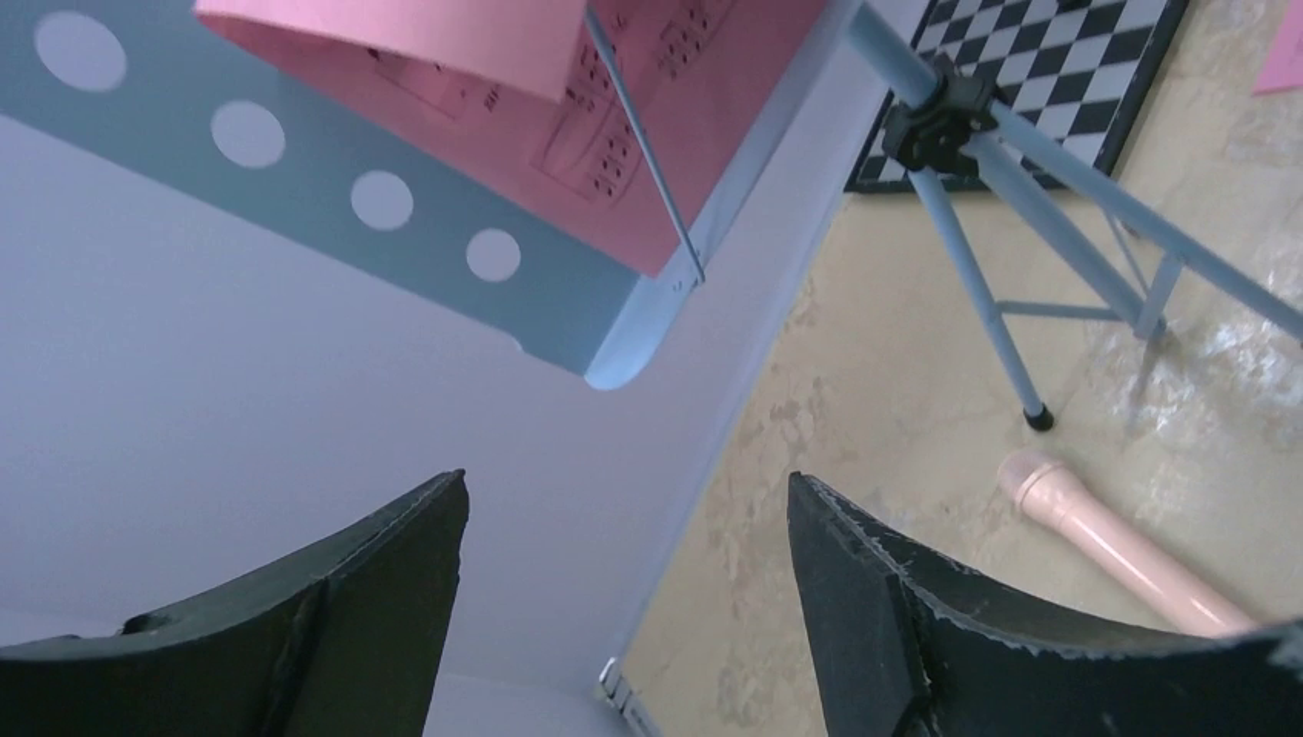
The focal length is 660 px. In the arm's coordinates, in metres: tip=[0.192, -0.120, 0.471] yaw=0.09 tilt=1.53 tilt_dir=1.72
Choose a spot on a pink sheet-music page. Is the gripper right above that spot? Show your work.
Pink sheet-music page: pixel (549, 152)
Going straight down, the gripper lands at: (1275, 722)
Gap right in the image ~ -0.025 m
Gap up in the image ~ 0.136 m
Image right, in the arm's axes = (cos(yaw), sin(yaw)) = (cos(0.09), sin(0.09)) = (0.996, 0.090)
Image up, in the arm's axes = (-sin(yaw), cos(yaw)) = (-0.090, 0.996)
Move = gap right * image right + gap up * image up = -0.025 * (0.996, 0.090) + 0.136 * (-0.090, 0.996) = (-0.037, 0.133) m
New position = tip + move = (0.192, -0.120) + (-0.037, 0.133) = (0.155, 0.013) m
Length of the move = sqrt((-0.037)**2 + 0.133**2) = 0.138 m
Lined up (within 0.02 m)? 0.138 >= 0.02, so no
